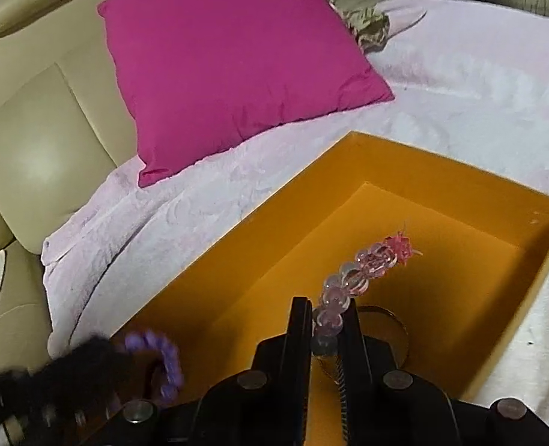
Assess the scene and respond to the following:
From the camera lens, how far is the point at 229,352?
0.899ft

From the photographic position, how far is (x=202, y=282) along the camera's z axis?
11.06 inches

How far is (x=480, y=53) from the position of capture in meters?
0.466

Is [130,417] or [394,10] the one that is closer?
[130,417]

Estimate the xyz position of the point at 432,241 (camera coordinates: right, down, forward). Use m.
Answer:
(0.126, 0.015, 0.276)

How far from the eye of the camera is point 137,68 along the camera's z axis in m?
0.492

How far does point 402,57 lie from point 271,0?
0.788ft

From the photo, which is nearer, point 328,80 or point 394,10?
point 328,80

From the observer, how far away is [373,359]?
0.300 ft

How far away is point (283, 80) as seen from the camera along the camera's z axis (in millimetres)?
486

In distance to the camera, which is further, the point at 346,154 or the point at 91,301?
the point at 91,301

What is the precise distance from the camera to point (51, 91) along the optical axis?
0.542 meters

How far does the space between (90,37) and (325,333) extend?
73.3cm

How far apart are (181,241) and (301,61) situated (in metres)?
0.298

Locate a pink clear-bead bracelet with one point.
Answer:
(364, 268)

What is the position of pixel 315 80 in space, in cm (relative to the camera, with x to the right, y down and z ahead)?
(5.4, -20.1, 49.1)

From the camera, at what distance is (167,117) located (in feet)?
1.593

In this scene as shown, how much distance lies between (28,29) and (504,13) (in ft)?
3.068

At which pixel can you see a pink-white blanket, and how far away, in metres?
(522, 99), 0.410 metres
